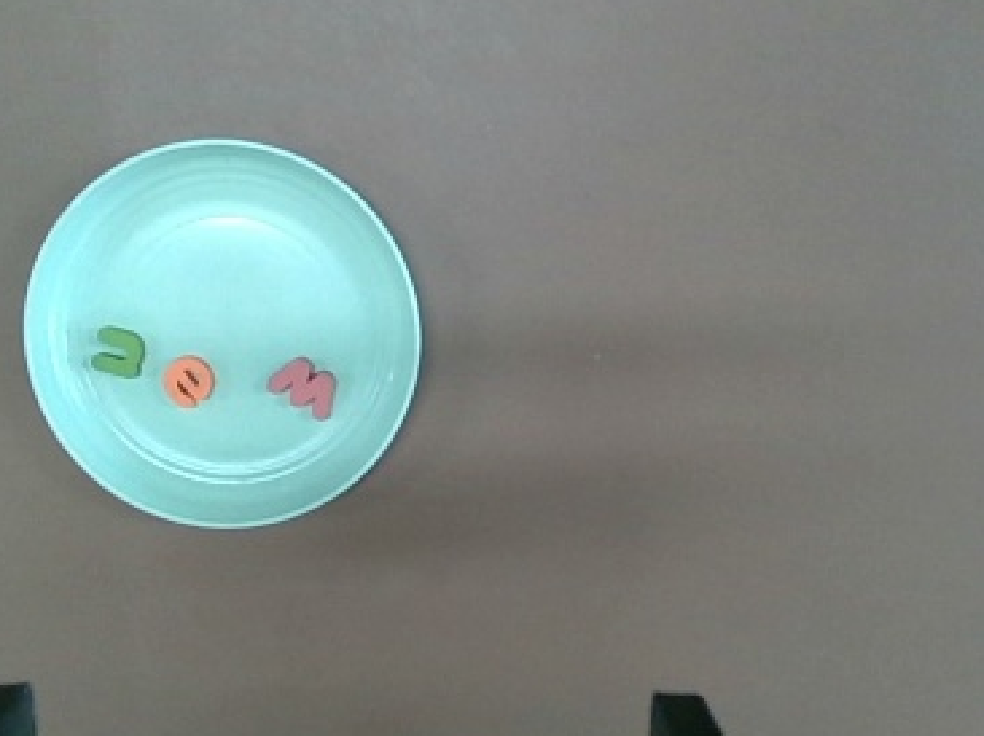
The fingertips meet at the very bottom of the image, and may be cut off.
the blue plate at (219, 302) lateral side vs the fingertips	Left.
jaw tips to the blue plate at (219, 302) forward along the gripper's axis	38.3 centimeters.
